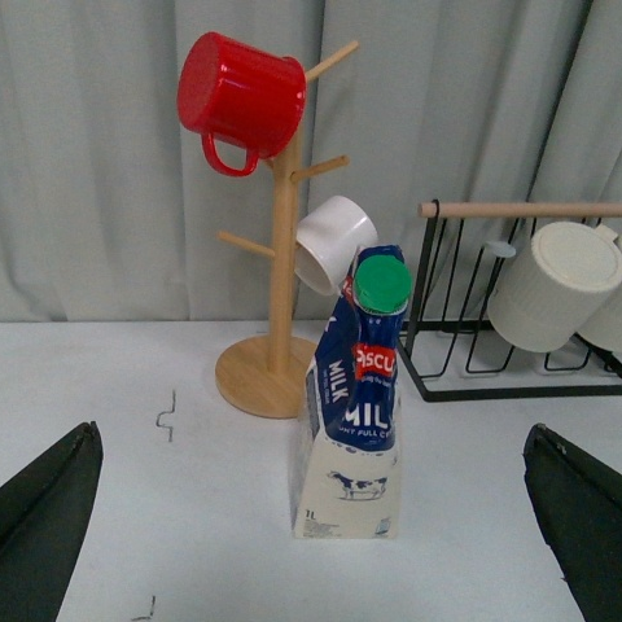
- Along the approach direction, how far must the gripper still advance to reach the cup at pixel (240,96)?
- ~28 centimeters
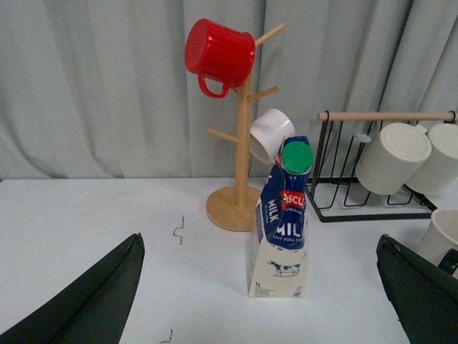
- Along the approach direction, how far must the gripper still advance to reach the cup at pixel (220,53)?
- ~28 centimeters
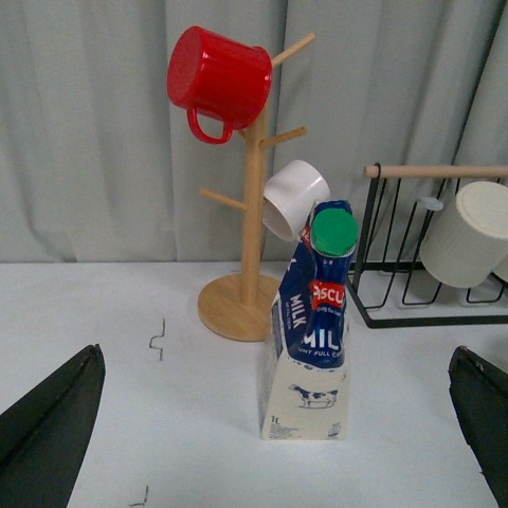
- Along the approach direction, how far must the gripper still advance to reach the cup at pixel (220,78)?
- ~28 centimeters
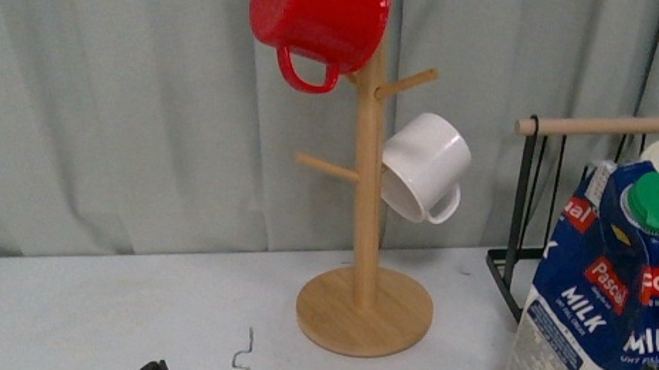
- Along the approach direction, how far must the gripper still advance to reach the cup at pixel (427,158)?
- ~35 centimeters
